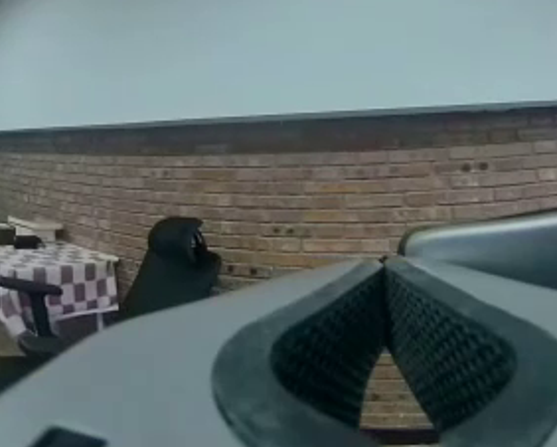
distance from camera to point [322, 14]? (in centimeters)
Maybe 101.8 centimeters.
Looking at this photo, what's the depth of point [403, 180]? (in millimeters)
1089 millimeters.
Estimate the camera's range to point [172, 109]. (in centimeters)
I'd estimate 133.0 centimeters.
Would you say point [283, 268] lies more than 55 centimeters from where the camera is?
yes
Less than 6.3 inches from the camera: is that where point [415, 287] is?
yes
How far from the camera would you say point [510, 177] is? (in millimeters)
Around 921 millimeters.
